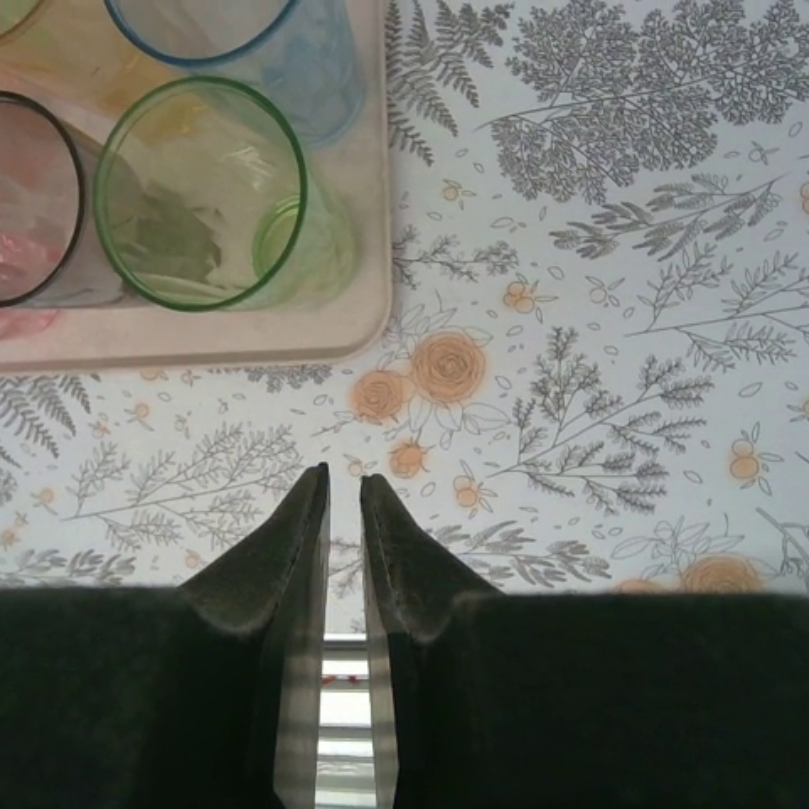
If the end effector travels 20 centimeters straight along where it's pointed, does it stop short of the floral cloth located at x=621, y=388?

no

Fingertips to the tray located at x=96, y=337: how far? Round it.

30 centimeters

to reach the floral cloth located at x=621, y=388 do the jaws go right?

yes

